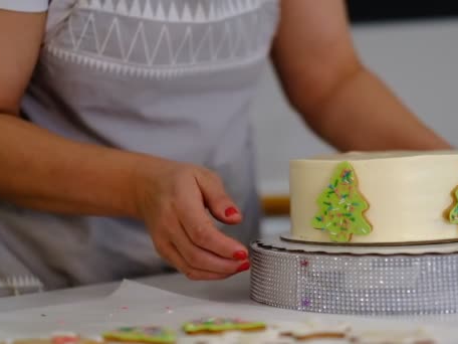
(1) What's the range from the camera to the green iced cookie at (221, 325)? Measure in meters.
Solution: 1.331 meters
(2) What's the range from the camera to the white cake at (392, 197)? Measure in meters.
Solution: 1.457 meters
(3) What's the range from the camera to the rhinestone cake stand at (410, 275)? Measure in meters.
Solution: 1.395 meters
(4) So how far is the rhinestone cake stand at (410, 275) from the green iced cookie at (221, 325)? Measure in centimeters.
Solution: 19.6 centimeters
